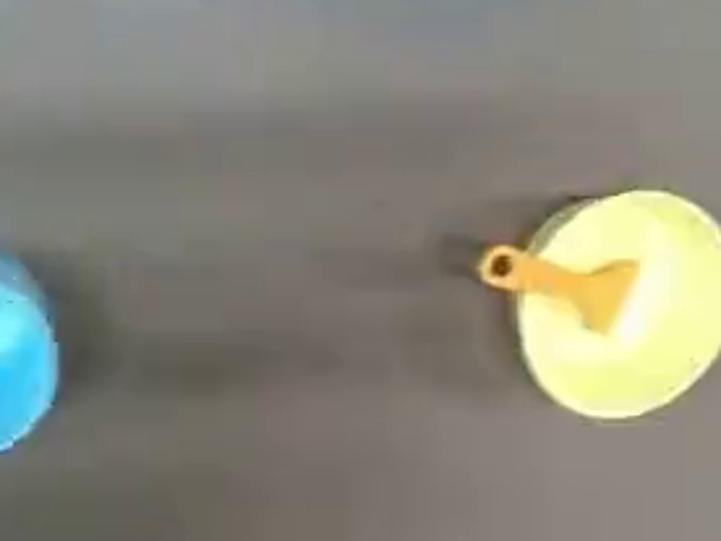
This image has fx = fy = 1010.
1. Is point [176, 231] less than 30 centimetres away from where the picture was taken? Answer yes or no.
no
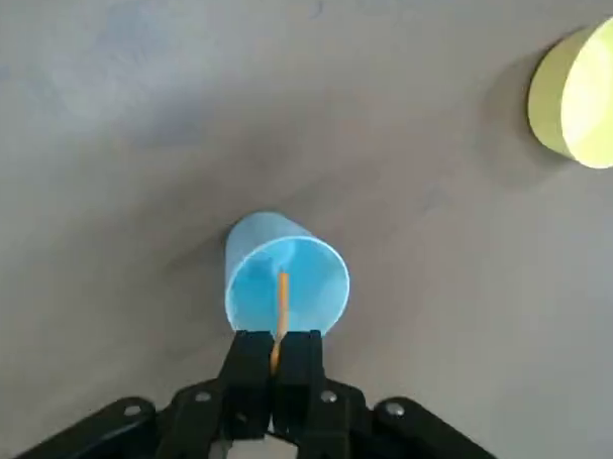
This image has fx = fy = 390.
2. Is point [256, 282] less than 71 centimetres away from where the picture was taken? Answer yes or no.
yes
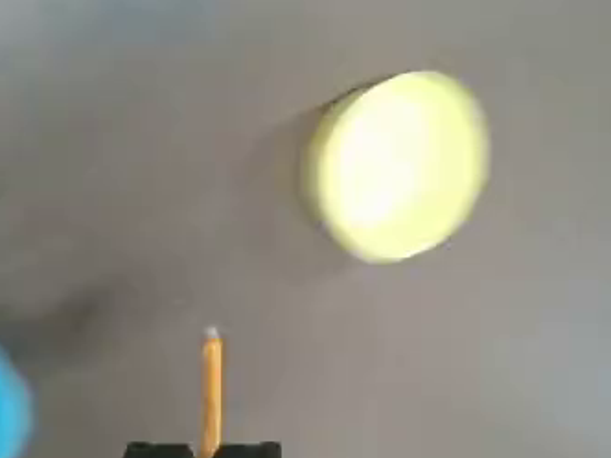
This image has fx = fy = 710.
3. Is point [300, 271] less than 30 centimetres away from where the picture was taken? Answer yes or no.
no
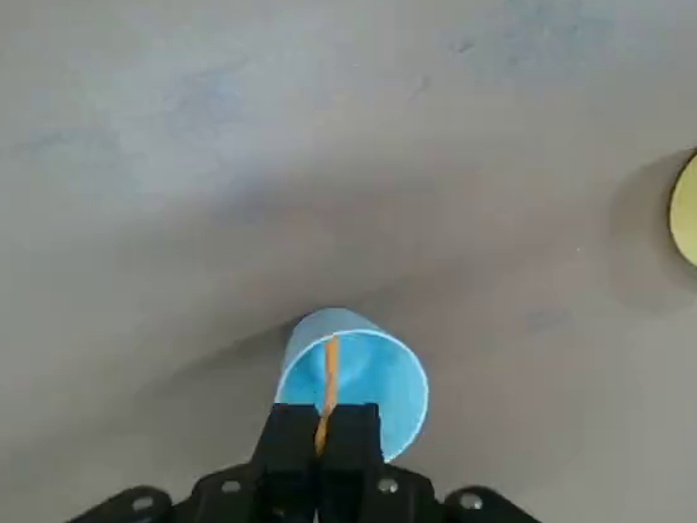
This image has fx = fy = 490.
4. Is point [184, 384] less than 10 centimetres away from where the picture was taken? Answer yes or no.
no
